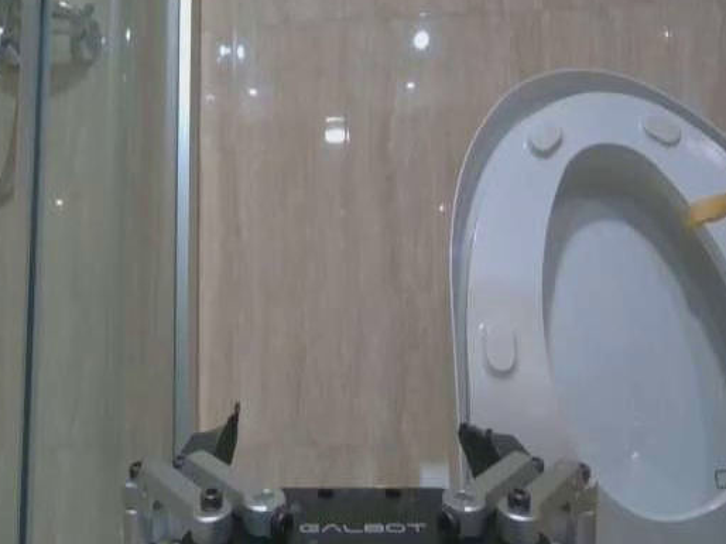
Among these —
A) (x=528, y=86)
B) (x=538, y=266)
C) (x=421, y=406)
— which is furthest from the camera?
(x=421, y=406)

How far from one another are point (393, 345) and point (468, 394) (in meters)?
0.350

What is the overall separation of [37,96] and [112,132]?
0.160 meters

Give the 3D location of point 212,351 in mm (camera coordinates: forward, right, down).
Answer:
(791, -270, 106)

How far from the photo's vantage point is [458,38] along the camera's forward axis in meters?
0.901

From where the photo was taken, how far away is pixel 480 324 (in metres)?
0.477

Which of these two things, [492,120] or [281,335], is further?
[281,335]

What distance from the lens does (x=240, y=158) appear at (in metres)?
0.862

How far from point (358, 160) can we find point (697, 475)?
60.4 centimetres

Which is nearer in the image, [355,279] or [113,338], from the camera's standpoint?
[113,338]

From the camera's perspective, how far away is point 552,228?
55.0cm

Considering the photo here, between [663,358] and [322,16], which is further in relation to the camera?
[322,16]

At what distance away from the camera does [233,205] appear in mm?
844

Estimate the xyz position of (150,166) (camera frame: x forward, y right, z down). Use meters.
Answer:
(0.722, -0.348, -0.129)

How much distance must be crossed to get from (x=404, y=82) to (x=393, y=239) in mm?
235

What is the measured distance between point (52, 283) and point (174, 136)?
403 millimetres

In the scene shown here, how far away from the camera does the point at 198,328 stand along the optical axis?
2.605 ft

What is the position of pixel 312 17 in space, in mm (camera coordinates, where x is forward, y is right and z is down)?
(912, -104, -379)

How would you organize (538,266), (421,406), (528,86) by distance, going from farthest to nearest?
(421,406) → (528,86) → (538,266)

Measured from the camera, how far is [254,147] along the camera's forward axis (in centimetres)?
86.6

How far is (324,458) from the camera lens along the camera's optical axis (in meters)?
0.758

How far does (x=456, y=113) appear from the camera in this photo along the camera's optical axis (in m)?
0.873

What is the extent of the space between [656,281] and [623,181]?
0.316ft
